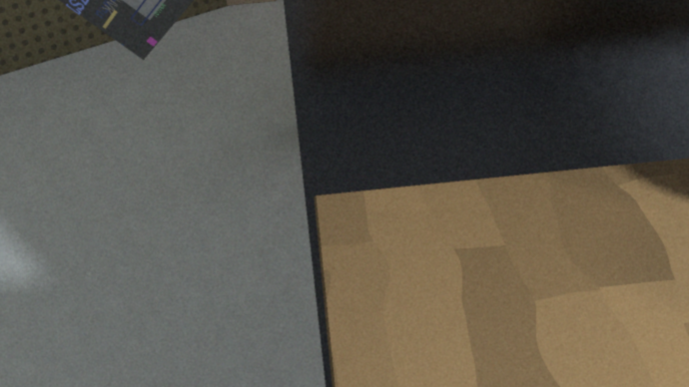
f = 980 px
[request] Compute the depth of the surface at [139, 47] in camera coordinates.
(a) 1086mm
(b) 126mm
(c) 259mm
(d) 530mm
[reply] (d) 530mm
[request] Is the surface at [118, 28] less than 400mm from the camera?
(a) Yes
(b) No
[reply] (b) No
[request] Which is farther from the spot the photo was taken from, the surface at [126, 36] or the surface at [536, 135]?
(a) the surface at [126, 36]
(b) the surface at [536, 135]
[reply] (b) the surface at [536, 135]
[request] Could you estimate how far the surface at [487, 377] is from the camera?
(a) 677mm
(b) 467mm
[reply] (a) 677mm
